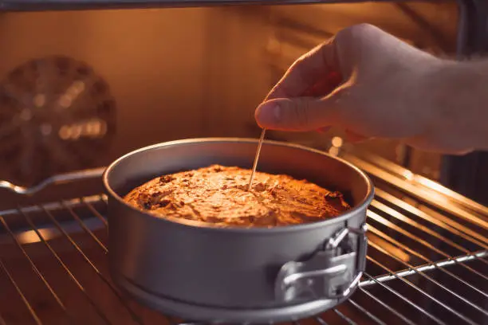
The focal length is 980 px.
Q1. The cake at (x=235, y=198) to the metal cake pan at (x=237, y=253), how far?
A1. 9.8cm

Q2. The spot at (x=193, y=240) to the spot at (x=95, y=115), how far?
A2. 31.4cm

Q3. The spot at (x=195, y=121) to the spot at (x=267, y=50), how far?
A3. 10.3cm

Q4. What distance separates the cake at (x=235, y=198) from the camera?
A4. 74.2cm

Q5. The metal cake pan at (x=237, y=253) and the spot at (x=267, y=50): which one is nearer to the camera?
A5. The metal cake pan at (x=237, y=253)

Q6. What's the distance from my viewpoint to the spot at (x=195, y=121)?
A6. 100.4cm

